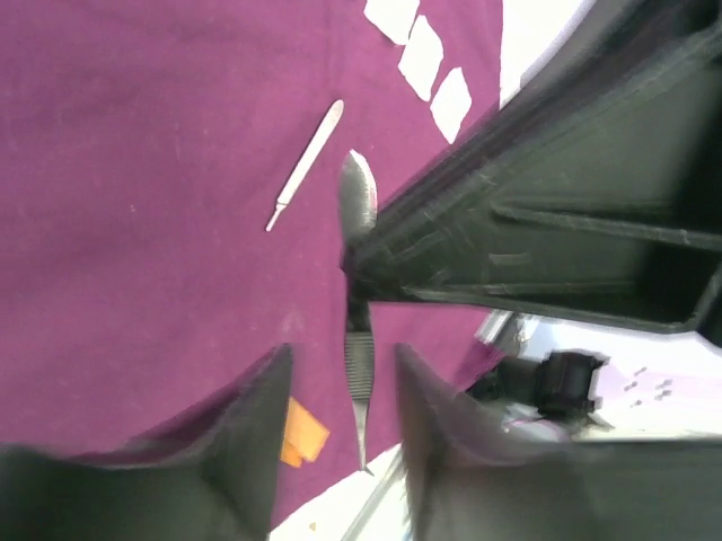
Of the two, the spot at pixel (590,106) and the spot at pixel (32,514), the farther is the spot at pixel (590,106).
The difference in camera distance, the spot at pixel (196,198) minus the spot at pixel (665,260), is 6 in.
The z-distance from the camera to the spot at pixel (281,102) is 11 in.
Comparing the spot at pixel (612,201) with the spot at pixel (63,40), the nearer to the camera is the spot at pixel (612,201).
